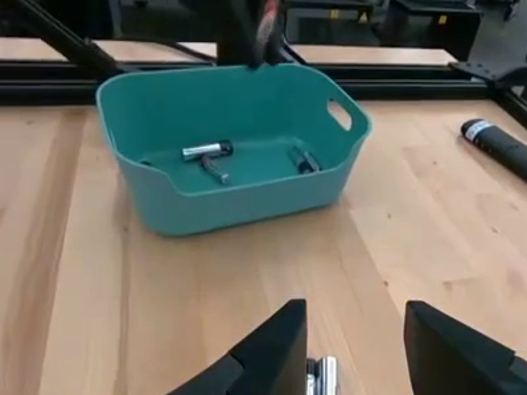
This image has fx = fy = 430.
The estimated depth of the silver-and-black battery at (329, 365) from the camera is 26.8 cm.
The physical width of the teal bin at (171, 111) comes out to 20.3 cm.
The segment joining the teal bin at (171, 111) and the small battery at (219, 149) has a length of 5.7 cm.
